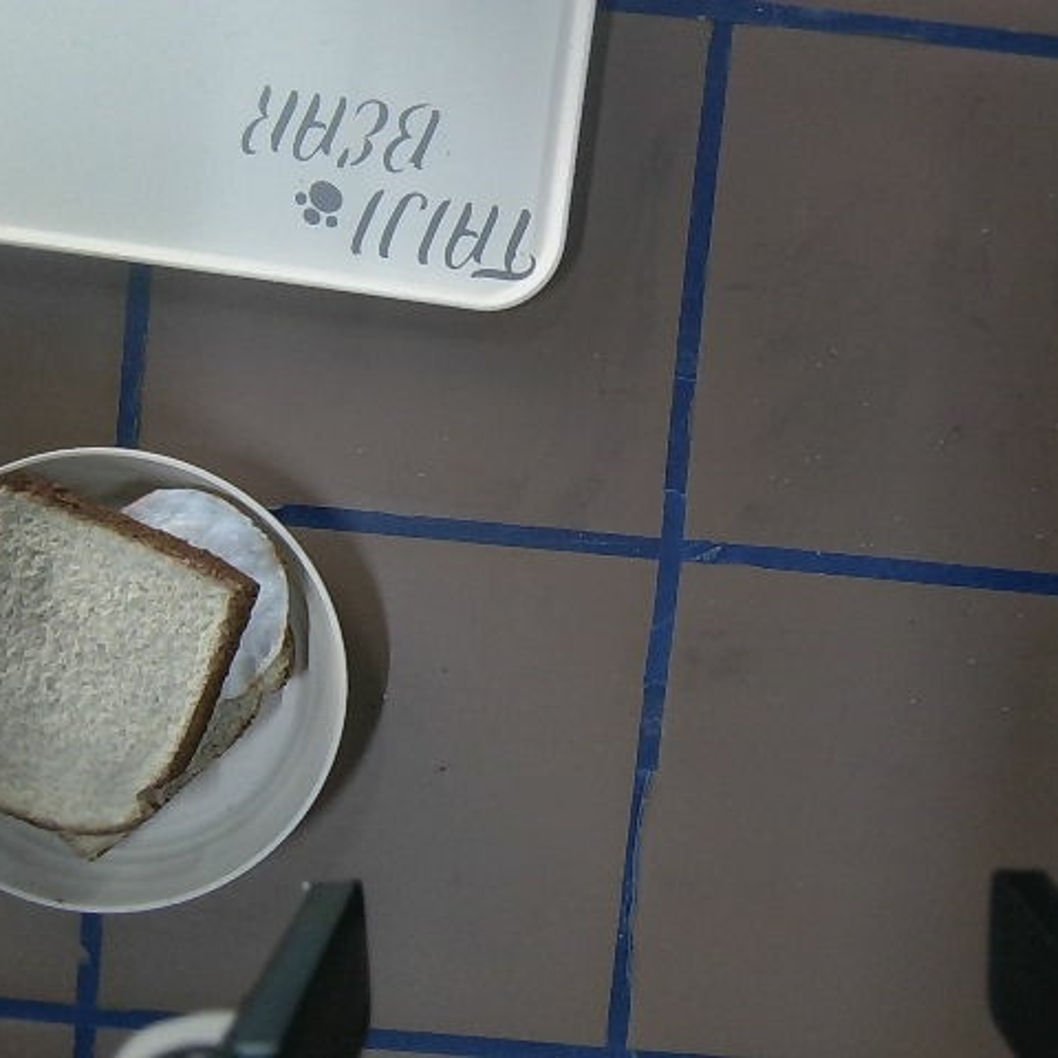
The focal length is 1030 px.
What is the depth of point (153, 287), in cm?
45.1
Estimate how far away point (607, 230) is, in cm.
45.4
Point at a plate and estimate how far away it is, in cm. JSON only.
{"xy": [250, 799], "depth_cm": 45.6}
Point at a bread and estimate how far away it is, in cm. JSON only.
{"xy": [102, 629], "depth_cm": 41.8}
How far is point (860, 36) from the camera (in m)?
0.45
